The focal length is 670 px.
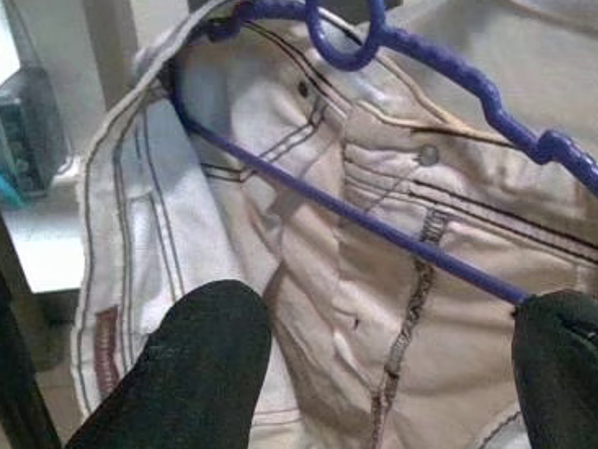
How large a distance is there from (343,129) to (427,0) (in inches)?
4.47

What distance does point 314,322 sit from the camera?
1.139 feet

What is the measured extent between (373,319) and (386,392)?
0.038 metres

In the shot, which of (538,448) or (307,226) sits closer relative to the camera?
(538,448)

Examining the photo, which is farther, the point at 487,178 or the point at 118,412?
the point at 487,178

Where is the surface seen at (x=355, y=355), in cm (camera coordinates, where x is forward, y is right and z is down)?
(33.0, 2.9, 6.6)

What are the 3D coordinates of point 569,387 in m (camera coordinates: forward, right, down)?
(0.077, 0.033, 0.020)

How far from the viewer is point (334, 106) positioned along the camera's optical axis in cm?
29.7

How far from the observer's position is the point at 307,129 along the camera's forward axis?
31.1cm

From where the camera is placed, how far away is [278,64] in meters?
0.314

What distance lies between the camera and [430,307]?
29.2 centimetres

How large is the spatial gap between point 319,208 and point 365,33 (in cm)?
8.6

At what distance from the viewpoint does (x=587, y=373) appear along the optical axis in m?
0.074

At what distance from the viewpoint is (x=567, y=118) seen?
0.322 m

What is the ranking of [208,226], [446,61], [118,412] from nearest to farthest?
[118,412], [446,61], [208,226]

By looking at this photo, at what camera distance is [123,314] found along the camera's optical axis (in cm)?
33.5

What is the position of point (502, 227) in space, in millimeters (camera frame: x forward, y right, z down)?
(259, 81, 1)

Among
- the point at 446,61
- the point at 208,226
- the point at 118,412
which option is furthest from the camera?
the point at 208,226

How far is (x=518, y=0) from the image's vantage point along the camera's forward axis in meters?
0.318

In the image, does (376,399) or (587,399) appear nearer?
(587,399)

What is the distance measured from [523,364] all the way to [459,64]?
0.169m

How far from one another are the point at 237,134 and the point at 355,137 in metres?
0.072

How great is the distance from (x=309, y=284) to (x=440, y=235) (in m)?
0.090
